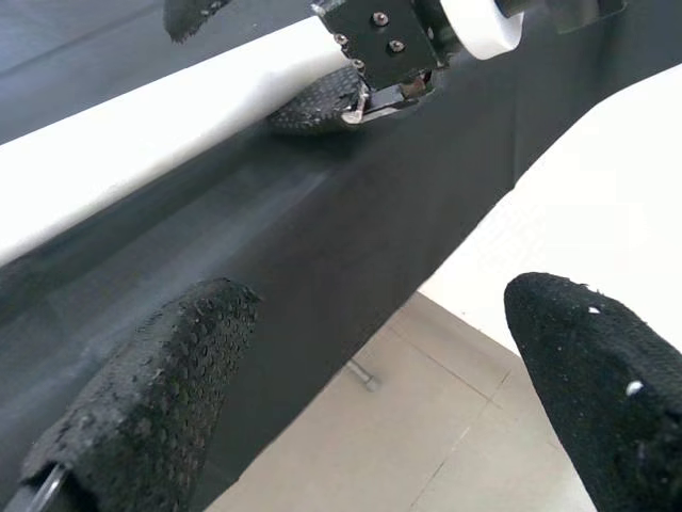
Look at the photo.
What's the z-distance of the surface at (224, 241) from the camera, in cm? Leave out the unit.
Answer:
16.7
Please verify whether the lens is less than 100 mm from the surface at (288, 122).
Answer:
Nope
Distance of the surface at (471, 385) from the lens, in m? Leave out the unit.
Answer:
0.893
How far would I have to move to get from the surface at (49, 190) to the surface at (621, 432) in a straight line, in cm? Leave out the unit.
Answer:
16.4
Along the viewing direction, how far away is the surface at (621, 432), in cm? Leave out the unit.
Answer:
6.3
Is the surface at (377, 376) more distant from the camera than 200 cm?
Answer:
Nope
